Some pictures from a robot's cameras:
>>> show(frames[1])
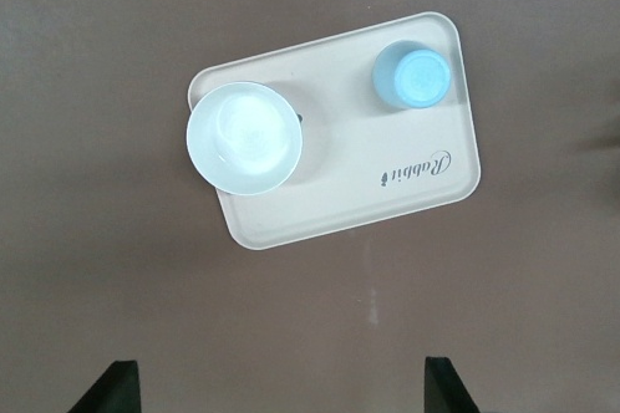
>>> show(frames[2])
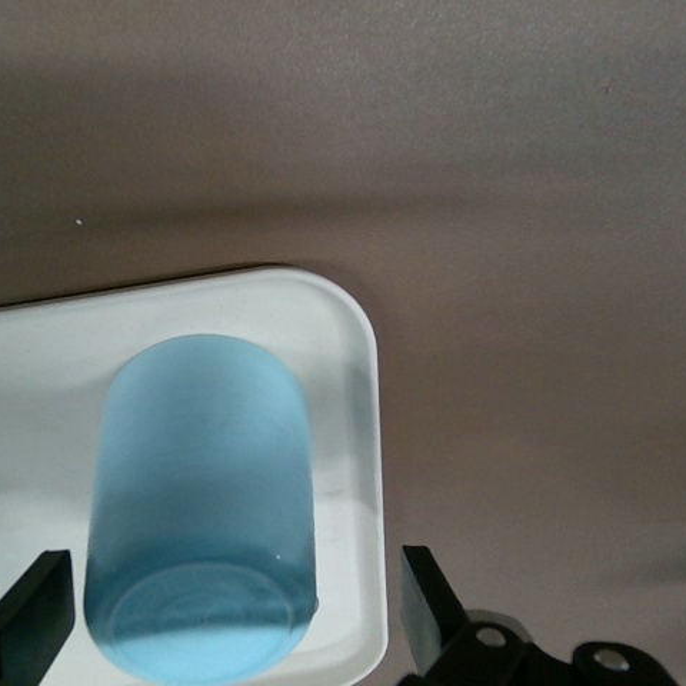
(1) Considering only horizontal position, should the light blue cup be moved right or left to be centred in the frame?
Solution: Right
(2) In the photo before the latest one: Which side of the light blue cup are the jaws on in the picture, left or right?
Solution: Left
